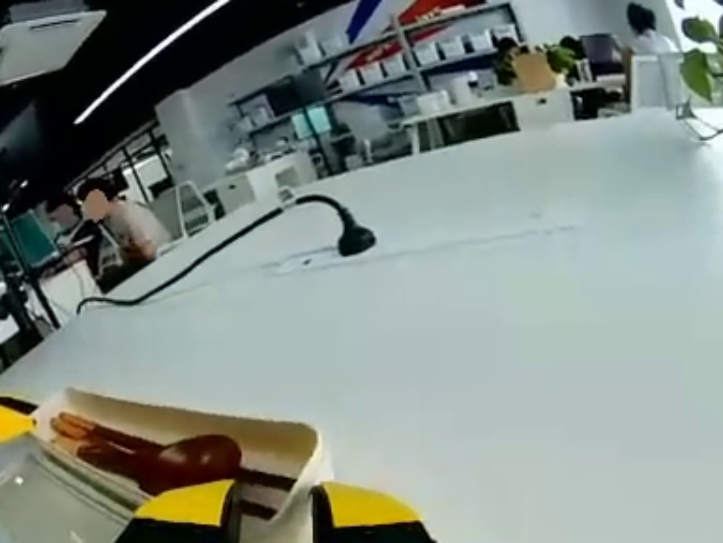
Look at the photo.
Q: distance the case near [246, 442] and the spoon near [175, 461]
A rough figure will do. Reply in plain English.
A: About 3 cm apart.
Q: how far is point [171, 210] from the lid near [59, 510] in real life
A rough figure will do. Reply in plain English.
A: Roughly 266 cm.
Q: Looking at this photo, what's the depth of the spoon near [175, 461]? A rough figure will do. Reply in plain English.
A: The spoon near [175, 461] sits about 13 cm away.
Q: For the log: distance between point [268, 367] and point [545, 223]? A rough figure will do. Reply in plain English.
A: Roughly 24 cm in a straight line.
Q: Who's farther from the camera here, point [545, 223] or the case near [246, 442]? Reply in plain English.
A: Point [545, 223] is deeper.
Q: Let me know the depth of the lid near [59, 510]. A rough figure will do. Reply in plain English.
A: Approximately 13 cm.
